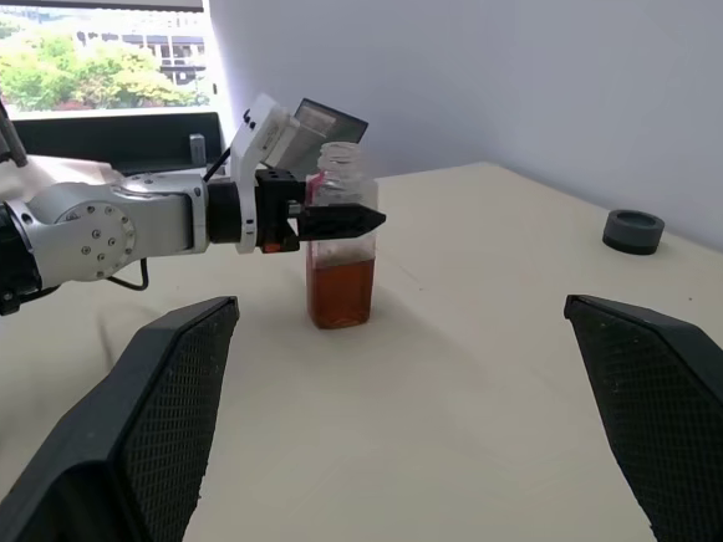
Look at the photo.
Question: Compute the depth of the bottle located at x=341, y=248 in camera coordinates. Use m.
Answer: That's 0.406 metres.

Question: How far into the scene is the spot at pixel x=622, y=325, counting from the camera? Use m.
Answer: It's roughly 0.084 metres from the lens.

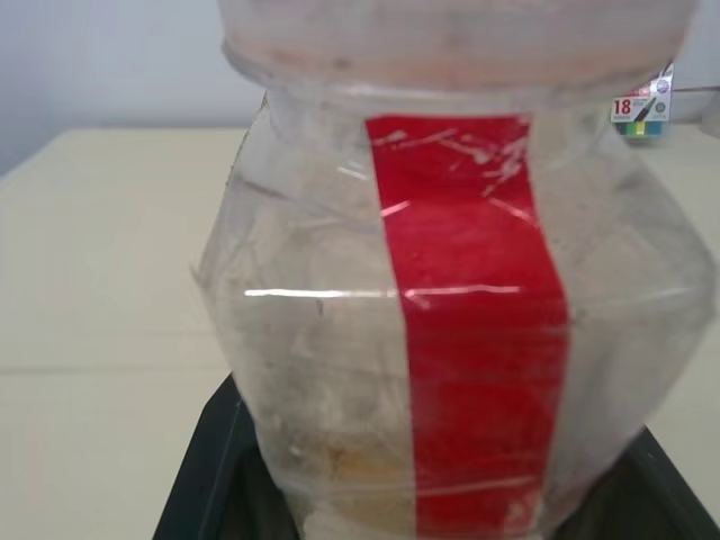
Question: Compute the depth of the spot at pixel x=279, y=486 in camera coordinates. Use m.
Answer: That's 0.066 metres.

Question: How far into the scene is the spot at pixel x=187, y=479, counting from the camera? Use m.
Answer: It's roughly 0.060 metres from the lens.

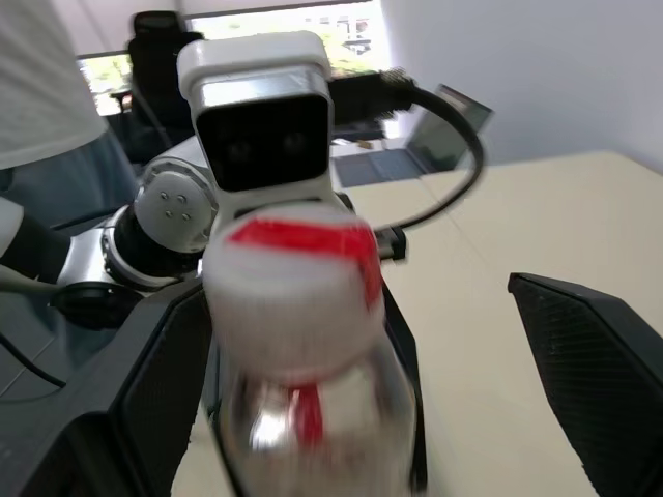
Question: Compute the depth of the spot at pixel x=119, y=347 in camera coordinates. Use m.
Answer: That's 0.066 metres.

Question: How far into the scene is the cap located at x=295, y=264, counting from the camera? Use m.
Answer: It's roughly 0.083 metres from the lens.

